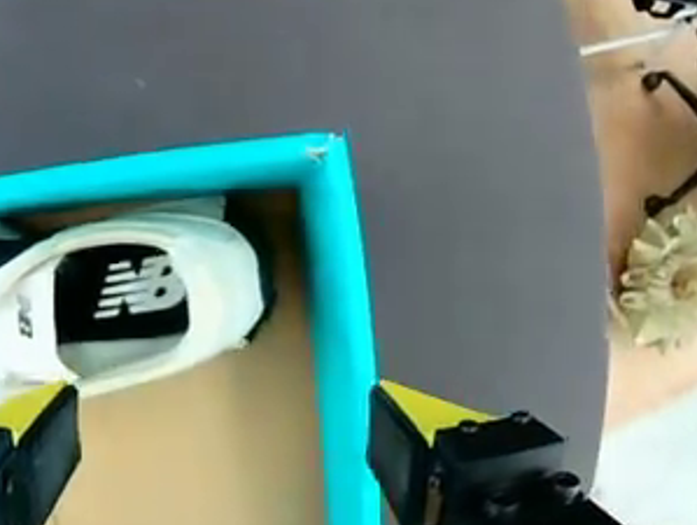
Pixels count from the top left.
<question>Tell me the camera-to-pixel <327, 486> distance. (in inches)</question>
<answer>Depth: 12.9 in.</answer>
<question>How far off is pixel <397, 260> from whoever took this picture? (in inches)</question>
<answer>It's about 12.7 in away.</answer>
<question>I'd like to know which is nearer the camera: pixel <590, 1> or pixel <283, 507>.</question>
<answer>Pixel <283, 507>, it seems.</answer>
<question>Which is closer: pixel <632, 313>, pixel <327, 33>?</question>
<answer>Pretty sure it's pixel <327, 33>.</answer>
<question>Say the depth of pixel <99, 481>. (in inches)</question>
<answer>Maybe 11.7 in.</answer>
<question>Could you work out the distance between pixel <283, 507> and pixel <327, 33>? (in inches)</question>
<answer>approx 12.9 in</answer>
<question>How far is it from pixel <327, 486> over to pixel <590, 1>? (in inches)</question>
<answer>Close to 54.1 in.</answer>
